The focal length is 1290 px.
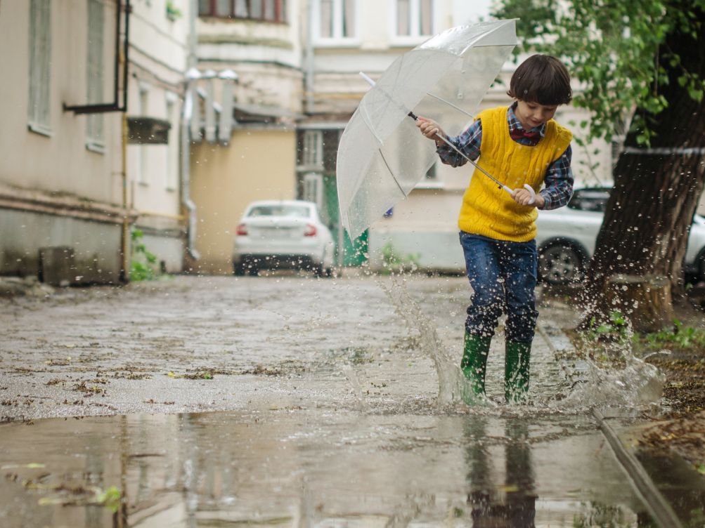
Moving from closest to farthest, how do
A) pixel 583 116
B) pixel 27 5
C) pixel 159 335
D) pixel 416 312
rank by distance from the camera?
pixel 416 312 → pixel 159 335 → pixel 27 5 → pixel 583 116

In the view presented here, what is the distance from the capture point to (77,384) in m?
6.87

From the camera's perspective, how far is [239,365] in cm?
820

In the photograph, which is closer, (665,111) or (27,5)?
(665,111)

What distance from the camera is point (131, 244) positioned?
24464 millimetres

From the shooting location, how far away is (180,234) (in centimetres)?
3156

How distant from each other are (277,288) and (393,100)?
45.2 feet

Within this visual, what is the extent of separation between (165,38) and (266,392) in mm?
24077

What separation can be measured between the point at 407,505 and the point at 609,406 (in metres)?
2.33

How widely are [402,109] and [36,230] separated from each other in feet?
44.1

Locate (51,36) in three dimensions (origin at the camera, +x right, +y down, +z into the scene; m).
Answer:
(-4.63, -3.51, 19.69)

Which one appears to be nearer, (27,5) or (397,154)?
(397,154)

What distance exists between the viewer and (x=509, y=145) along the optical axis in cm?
591

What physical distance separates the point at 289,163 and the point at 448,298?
57.3 feet

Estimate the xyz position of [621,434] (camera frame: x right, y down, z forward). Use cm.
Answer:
(101, 64, 486)

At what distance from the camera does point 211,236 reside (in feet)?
113

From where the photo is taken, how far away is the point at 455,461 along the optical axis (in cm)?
439

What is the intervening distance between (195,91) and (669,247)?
21318 mm

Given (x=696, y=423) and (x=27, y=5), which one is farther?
(x=27, y=5)

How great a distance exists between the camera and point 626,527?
3472 mm

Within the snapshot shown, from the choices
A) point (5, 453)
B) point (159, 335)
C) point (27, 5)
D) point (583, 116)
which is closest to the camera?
point (5, 453)

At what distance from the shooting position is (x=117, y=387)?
6.80 metres

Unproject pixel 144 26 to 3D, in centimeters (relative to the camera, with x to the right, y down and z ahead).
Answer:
(-447, -511, 2755)
